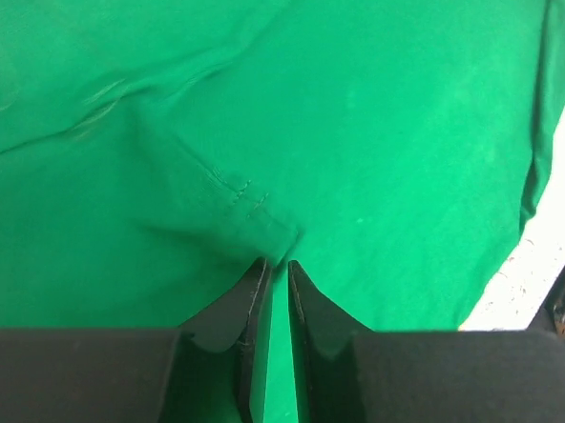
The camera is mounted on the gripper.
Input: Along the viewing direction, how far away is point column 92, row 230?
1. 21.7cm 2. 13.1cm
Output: 2
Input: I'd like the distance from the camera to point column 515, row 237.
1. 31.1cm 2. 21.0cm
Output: 1
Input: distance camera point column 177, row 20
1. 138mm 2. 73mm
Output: 1
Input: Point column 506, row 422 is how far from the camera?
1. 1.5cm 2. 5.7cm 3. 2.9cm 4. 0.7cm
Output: 3
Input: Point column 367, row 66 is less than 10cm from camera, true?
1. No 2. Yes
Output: 1
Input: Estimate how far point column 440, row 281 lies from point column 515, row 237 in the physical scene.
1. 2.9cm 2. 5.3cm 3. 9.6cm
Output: 3
